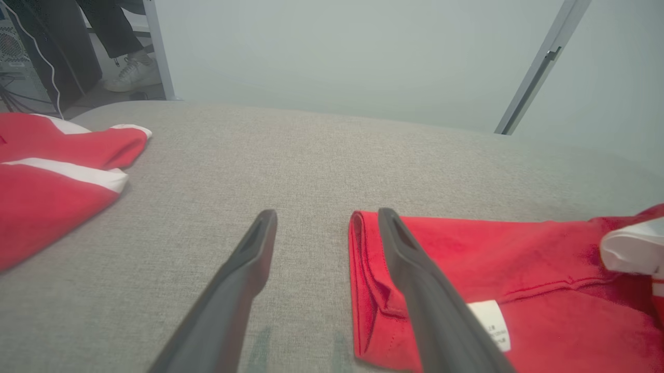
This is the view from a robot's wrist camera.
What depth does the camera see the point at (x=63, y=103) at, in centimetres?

About 109 centimetres.

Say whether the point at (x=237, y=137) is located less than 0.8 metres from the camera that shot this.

Yep.

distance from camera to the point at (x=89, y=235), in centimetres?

It's roughly 19 centimetres from the lens.

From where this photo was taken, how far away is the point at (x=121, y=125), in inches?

12 inches from the camera.

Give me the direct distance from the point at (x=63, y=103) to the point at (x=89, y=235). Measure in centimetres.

approx 143 centimetres

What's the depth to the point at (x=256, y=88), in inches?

It's 28 inches away.

